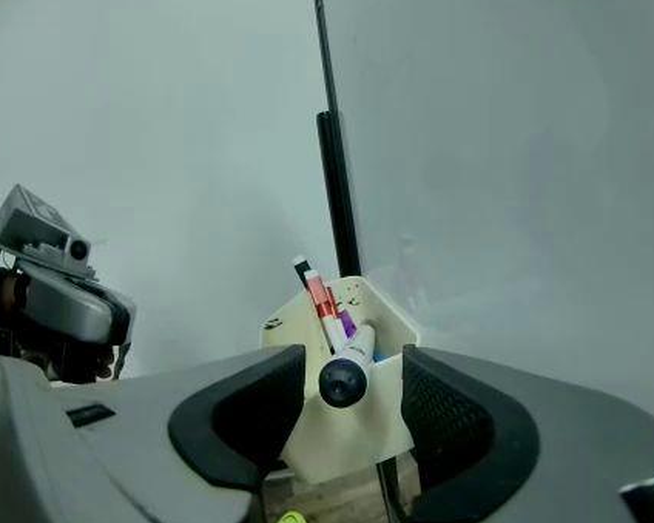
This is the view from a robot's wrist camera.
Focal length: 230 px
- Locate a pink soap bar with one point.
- No pink soap bar in view, so I can't say.
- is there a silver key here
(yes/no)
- No.
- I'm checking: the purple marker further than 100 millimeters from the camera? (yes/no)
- Yes.
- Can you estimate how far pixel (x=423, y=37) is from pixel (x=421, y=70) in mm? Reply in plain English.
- Roughly 13 millimeters in a straight line.
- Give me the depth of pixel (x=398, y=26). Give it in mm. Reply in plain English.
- Roughly 70 millimeters.
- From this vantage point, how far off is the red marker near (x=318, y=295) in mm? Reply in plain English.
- Close to 202 millimeters.
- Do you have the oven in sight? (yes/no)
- No.
